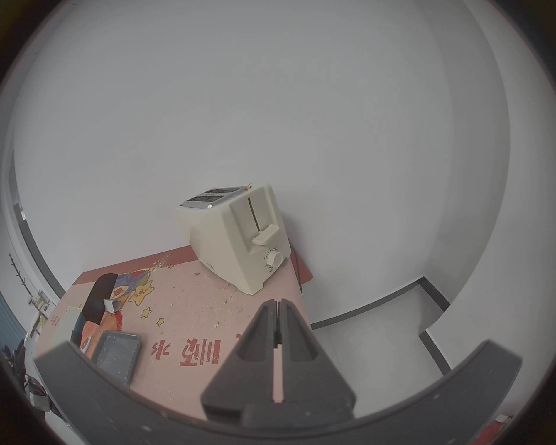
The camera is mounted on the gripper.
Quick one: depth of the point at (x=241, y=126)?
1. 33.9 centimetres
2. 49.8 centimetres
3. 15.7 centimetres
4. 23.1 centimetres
1
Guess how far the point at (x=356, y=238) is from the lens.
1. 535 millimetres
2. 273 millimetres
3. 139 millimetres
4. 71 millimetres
1
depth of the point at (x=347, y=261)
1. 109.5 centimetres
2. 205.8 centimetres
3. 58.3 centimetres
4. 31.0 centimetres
3
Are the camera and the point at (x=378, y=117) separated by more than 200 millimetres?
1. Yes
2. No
1
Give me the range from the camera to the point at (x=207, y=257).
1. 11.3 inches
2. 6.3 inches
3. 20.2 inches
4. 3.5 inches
1
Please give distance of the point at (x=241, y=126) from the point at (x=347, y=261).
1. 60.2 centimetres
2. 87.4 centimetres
1
